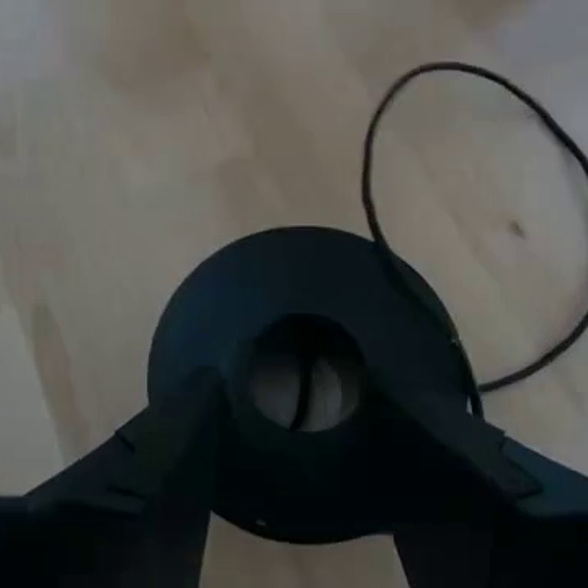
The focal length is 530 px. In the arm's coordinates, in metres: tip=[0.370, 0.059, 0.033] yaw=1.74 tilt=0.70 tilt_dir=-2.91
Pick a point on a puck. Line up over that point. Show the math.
Puck: at (302, 368)
Where the gripper would land: (288, 407)
Gap right in the image ≈ 0.004 m
Gap up in the image ≈ 0.011 m
Image right, in the arm's axes = (cos(yaw), sin(yaw)) = (cos(1.74), sin(1.74)) = (-0.168, 0.986)
Image up, in the arm's axes = (-sin(yaw), cos(yaw)) = (-0.986, -0.168)
Move = gap right × image right + gap up × image up = 0.004 × (-0.168, 0.986) + 0.011 × (-0.986, -0.168) = (-0.012, 0.002) m
New position = tip + move = (0.370, 0.059) + (-0.012, 0.002) = (0.358, 0.061) m
Length of the move = √((-0.012)² + 0.002²) = 0.012 m
Lined up already (within 0.02 m)? 0.012 < 0.02, so yes
